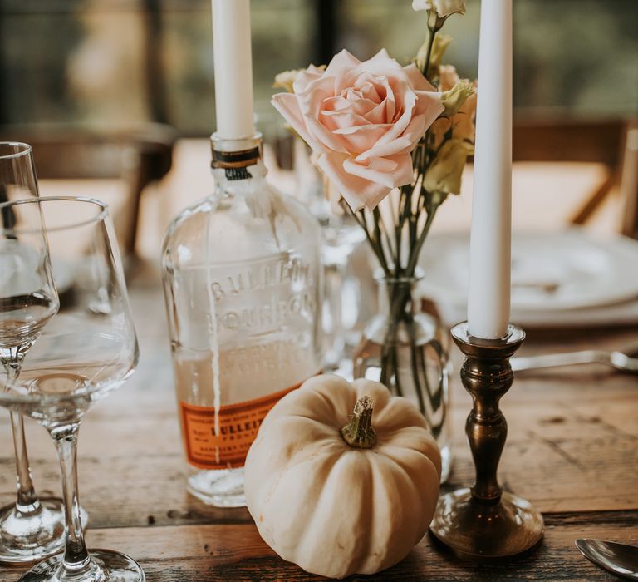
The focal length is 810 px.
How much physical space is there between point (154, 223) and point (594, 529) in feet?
5.78

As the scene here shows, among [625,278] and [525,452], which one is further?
[625,278]

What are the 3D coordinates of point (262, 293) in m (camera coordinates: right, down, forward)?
(-0.05, 0.00, 0.79)

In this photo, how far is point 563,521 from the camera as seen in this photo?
73cm

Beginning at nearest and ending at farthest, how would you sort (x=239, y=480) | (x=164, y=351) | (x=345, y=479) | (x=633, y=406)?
(x=345, y=479) < (x=239, y=480) < (x=633, y=406) < (x=164, y=351)

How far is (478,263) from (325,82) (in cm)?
18

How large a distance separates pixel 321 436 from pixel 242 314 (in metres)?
0.19

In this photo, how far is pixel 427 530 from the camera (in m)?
0.67

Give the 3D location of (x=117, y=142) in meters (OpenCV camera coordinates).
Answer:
(-0.48, -0.36, 1.95)

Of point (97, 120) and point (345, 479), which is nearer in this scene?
point (345, 479)

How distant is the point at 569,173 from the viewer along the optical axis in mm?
2180

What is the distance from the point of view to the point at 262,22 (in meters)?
3.21

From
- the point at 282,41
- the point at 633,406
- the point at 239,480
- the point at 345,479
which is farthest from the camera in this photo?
the point at 282,41

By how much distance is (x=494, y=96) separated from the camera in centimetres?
59

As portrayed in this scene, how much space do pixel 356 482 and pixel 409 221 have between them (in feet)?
0.80

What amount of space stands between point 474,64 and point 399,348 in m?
2.75

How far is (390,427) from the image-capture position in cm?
67

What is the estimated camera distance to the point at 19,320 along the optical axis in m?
0.63

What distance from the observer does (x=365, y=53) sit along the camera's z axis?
325cm

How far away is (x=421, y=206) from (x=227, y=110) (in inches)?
7.7

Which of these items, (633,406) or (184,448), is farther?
(633,406)

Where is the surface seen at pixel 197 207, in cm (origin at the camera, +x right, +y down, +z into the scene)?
(-12, -8, 77)

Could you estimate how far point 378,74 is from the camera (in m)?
0.63
